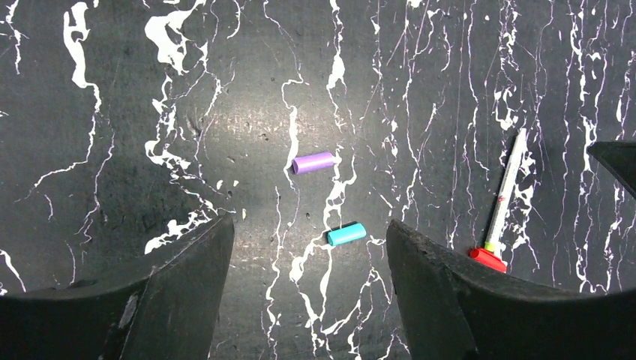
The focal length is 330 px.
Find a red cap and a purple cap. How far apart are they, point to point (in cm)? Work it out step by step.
Red cap: at (487, 255), depth ≈ 32.1 cm
Purple cap: at (310, 163), depth ≈ 25.0 cm
Offset in the image plane ≈ 19.7 cm
Depth offset = 32.1 − 25.0 = 7.1 cm
Total distance = √(offset in the image plane² + depth offset²) = √(19.7² + 7.1²) = 20.9 cm
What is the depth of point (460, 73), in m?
0.300
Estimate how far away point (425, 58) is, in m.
0.286
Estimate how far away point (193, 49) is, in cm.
22.3
